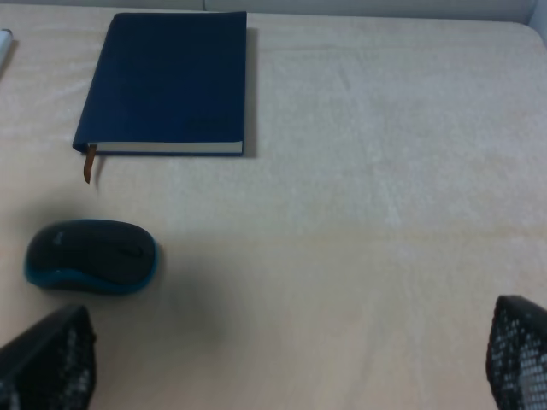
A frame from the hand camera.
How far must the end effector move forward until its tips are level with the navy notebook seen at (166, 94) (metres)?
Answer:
about 0.422 m
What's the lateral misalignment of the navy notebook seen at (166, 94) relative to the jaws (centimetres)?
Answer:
left by 10.8 cm
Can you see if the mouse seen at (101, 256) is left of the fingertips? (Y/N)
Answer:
Y
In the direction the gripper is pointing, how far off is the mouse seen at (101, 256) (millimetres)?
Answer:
about 235 mm
